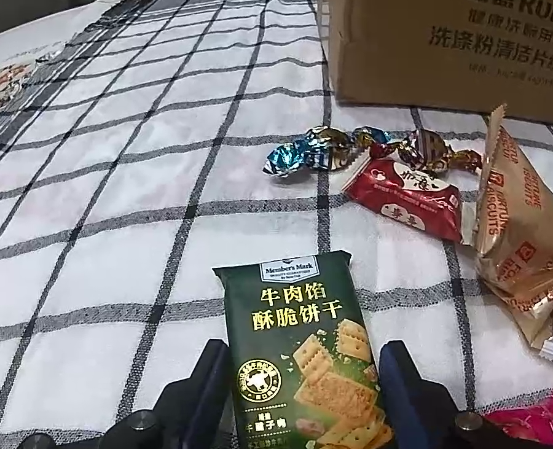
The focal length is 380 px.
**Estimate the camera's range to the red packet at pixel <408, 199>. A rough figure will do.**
152 millimeters

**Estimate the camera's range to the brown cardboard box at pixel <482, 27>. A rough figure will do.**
179 millimeters

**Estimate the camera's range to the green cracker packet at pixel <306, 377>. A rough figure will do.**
108 millimeters

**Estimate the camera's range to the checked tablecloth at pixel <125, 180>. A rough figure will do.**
192 millimeters

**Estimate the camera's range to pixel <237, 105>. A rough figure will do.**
237 millimeters

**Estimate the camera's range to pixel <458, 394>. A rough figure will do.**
109 millimeters

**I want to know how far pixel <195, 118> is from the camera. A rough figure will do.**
229 millimeters

